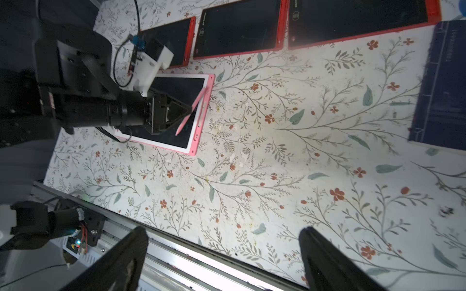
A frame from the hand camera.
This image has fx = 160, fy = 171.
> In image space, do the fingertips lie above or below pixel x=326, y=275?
The fingertips appear above pixel x=326, y=275 in the image.
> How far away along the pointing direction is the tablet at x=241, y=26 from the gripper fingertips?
Approx. 39.0cm.
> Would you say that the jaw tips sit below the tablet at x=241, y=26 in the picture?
Yes.
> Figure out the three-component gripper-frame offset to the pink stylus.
The pink stylus is 5.7cm left, 2.0cm up and 33.0cm forward.
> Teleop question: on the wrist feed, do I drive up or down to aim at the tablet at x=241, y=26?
Camera frame says up.
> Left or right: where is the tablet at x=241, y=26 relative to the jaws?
Pretty sure it's right.
